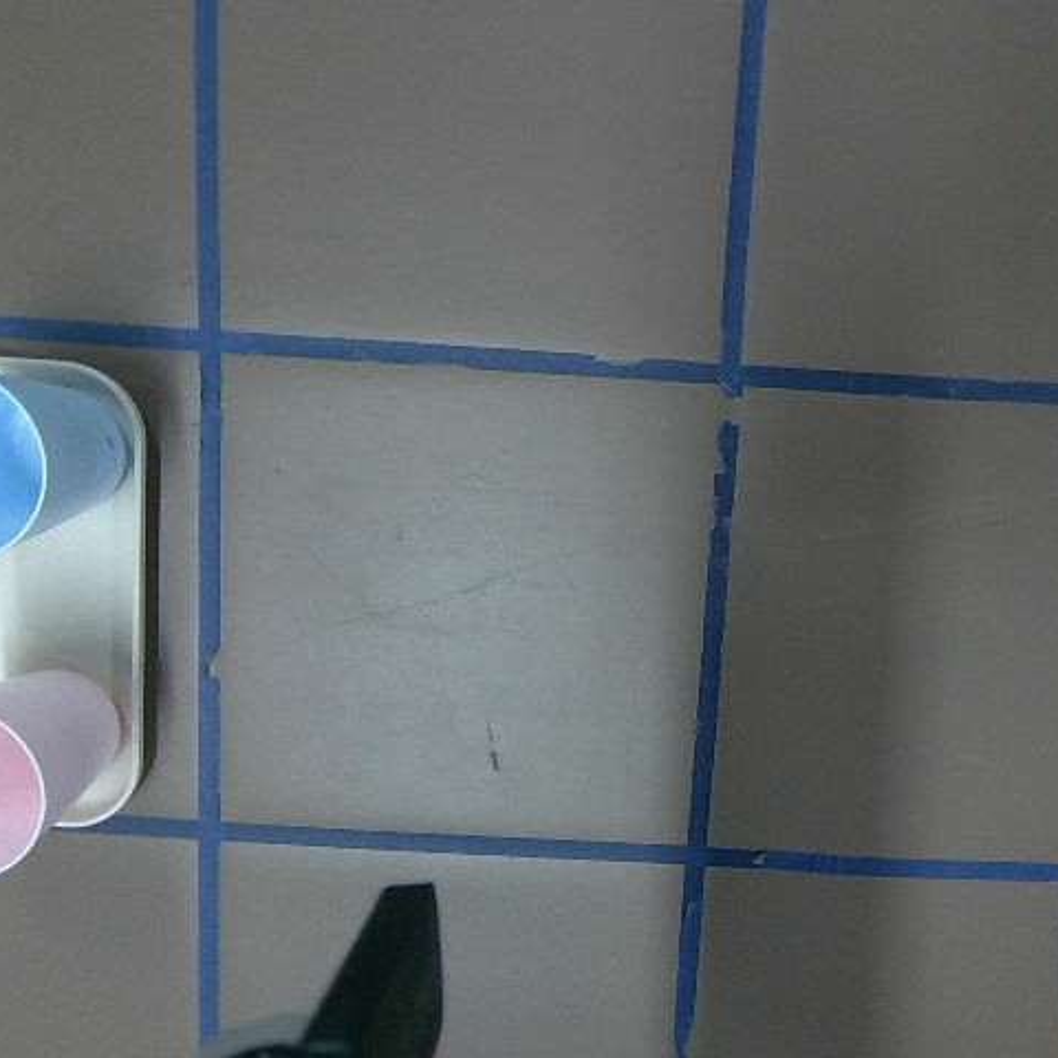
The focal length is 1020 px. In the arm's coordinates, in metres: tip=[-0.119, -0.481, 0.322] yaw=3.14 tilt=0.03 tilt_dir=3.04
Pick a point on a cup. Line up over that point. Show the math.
Cup: at (36, 737)
Going straight down, the gripper lands at: (680, 573)
Offset right in the image: about -0.267 m
Offset up in the image: about -0.048 m
Image right, in the arm's axes = (cos(yaw), sin(yaw)) = (cos(3.14), sin(3.14)) = (-1.000, 0.002)
Image up, in the arm's axes = (-sin(yaw), cos(yaw)) = (-0.002, -1.000)
Move = offset right * image right + offset up * image up = -0.267 * (-1.000, 0.002) + (-0.048) * (-0.002, -1.000) = (0.267, 0.047) m
Target = tip + move = (-0.119, -0.481) + (0.267, 0.047) = (0.148, -0.434) m
Distance to move = sqrt(0.267^2 + 0.047^2) = 0.271 m
Already lined up (within 0.02 m)? 0.271 >= 0.02, so no
